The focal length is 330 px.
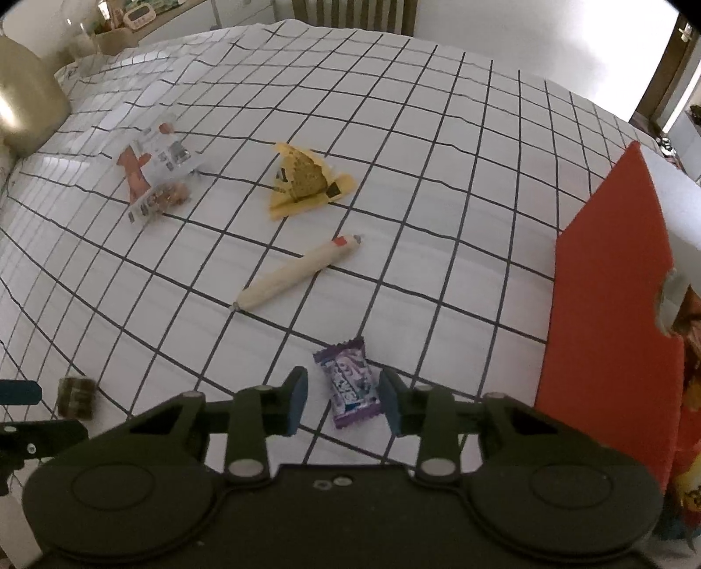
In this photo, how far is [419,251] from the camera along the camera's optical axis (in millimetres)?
203

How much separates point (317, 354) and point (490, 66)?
403 millimetres

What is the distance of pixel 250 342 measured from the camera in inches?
7.26

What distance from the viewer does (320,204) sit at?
21.9 centimetres

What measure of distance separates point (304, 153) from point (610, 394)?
20.8 cm

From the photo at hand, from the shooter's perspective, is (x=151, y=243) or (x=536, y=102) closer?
(x=151, y=243)

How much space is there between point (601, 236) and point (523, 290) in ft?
0.217

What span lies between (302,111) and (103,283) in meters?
0.229

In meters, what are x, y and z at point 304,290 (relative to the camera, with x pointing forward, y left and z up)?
(0.196, 0.024, 0.005)

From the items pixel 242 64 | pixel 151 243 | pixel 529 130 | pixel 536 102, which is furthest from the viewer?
pixel 242 64

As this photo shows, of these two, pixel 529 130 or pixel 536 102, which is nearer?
pixel 529 130

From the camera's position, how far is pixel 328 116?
0.858ft

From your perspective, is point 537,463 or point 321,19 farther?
point 321,19

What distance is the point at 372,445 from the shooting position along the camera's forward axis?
159mm

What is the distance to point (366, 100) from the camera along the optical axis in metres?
0.270

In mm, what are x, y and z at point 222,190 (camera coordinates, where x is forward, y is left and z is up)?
(232, 95, 84)

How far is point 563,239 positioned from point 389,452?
0.180 metres

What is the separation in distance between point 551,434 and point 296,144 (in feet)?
0.855

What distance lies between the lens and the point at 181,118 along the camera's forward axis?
28.1 centimetres

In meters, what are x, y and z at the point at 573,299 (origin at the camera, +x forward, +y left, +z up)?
(0.155, -0.133, -0.001)

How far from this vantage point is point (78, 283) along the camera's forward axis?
0.207 metres

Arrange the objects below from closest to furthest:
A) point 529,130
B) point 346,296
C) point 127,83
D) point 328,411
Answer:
point 328,411 < point 346,296 < point 529,130 < point 127,83

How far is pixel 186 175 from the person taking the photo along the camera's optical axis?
22.6 cm
